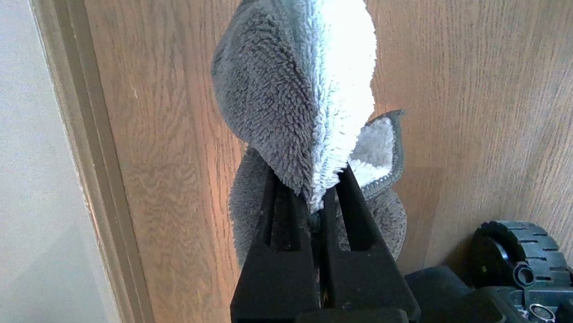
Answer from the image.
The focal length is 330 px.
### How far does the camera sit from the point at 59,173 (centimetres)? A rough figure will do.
Somewhere near 39 cm.

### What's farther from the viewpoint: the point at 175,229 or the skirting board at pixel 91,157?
I think the point at 175,229.

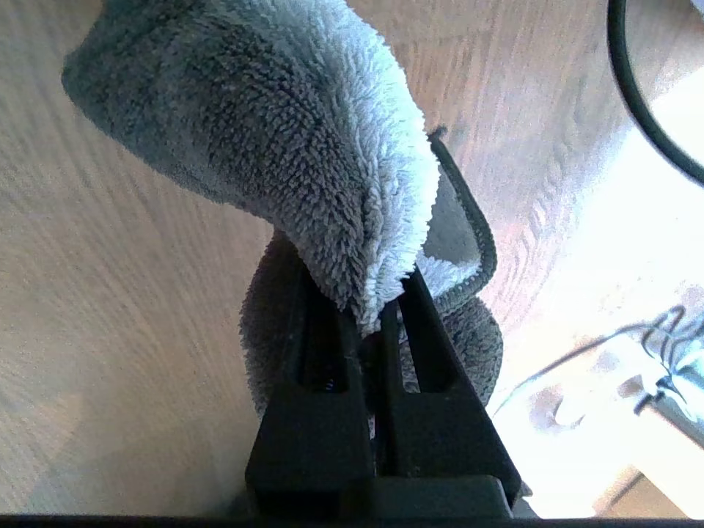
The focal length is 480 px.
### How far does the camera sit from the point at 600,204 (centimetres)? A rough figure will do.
Somewhere near 62 cm.

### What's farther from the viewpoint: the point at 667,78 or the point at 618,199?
I think the point at 618,199.

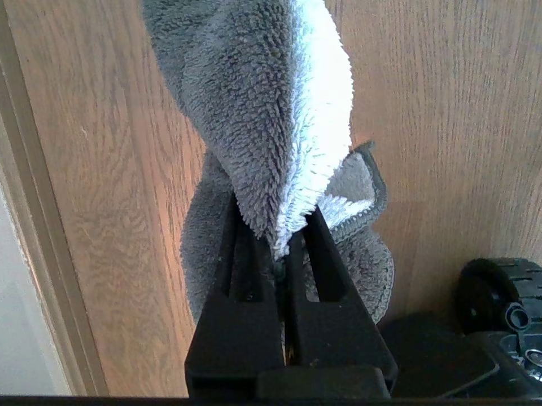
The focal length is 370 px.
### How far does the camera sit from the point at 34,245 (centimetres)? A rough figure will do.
Somewhere near 43 cm.

